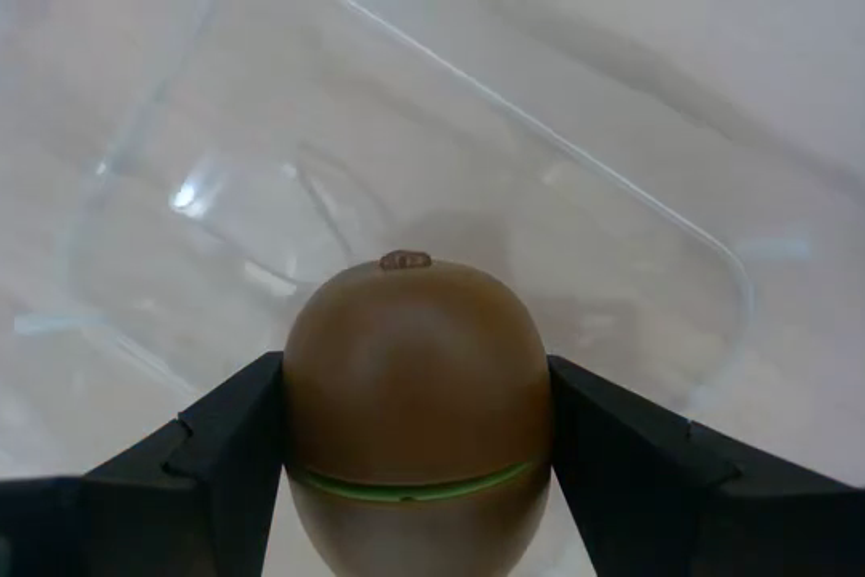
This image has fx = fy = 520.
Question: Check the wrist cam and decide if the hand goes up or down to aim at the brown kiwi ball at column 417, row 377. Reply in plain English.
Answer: For pointing at the brown kiwi ball at column 417, row 377, the required shift in the wrist image is up.

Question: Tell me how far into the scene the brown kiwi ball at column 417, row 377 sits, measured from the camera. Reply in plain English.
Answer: From the viewpoint of this photo, the brown kiwi ball at column 417, row 377 is 3.4 inches away.

